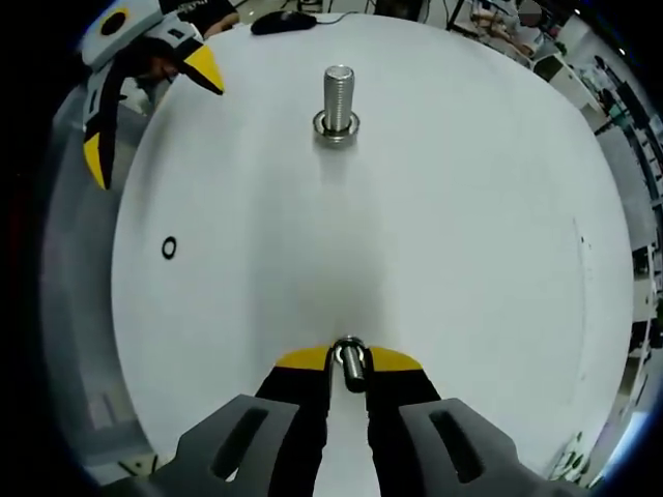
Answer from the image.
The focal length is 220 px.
Input: Distance of the point at (351, 291) from camera < 11 cm?
a. Yes
b. No
Output: b
Input: The large upright bolt near (338, 99) or the point at (416, 419), farther from camera?
a. the large upright bolt near (338, 99)
b. the point at (416, 419)
Output: a
Input: how far is it the large upright bolt near (338, 99) to the point at (274, 191)
a. 6 cm
b. 8 cm
c. 11 cm
d. 16 cm
Output: b
Input: Along the viewing direction, how far away is the point at (274, 191)?
a. 15 cm
b. 22 cm
c. 11 cm
d. 32 cm
Output: a
